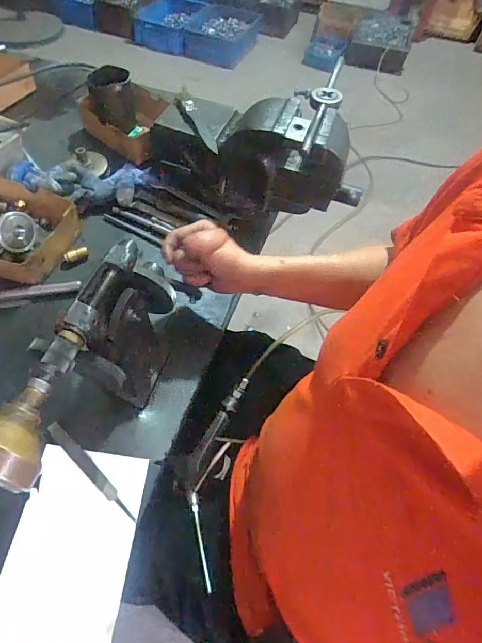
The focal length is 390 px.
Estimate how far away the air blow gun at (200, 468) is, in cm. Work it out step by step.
Edges: (250, 373), (208, 593)
Real span ≈ 31.2 cm
Span in pixels = √((250 - 208)² + (593 - 373)²) = 224 px
Depth = focal length × real span / span in pixels = 390 × 31.2 / 224 = 54.3 cm
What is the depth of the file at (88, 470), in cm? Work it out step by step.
Edges: (49, 425), (136, 517)
Real span ≈ 13.0 cm
Span in pixels = √((136 - 49)² + (517 - 425)²) = 127 px
Depth = focal length × real span / span in pixels = 390 × 13.0 / 127 = 39.9 cm
